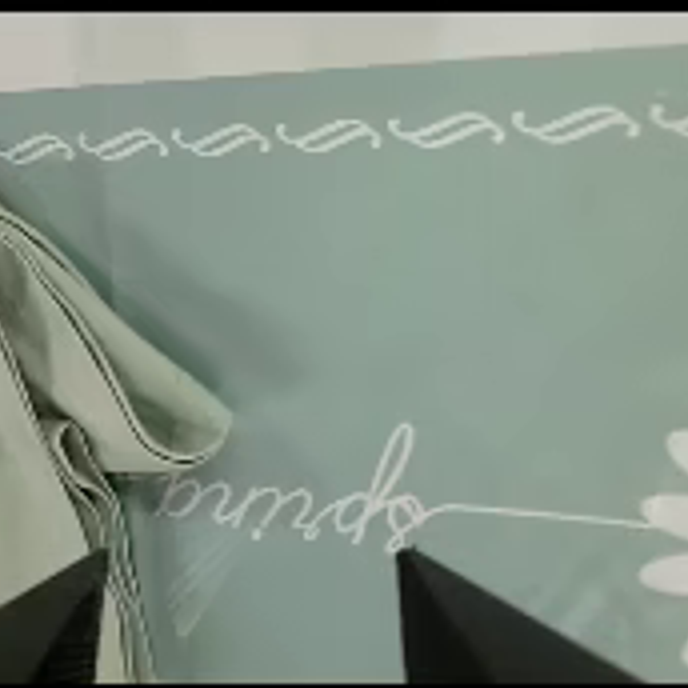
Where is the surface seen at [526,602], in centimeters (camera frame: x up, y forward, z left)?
(-8.2, 29.4, -5.7)

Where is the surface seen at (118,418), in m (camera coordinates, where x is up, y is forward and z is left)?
(-0.024, 0.297, 0.074)

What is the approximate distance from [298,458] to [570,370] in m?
0.091

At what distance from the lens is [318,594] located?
1.038 feet

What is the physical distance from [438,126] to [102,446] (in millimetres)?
151

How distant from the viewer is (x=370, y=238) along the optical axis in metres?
0.284

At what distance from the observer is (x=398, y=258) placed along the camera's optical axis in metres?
0.283

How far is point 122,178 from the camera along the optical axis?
30.2 centimetres

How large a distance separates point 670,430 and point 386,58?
5.27 inches

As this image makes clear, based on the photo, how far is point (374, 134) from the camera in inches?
10.92

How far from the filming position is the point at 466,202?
0.274m

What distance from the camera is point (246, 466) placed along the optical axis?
1.025 ft

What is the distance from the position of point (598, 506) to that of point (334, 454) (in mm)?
82

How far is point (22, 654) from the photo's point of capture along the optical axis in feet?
0.437

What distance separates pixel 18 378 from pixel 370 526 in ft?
0.419

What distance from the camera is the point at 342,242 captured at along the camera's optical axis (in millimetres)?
287

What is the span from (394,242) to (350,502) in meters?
0.087

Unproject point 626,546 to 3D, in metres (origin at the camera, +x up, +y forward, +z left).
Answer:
(-0.061, 0.282, -0.084)
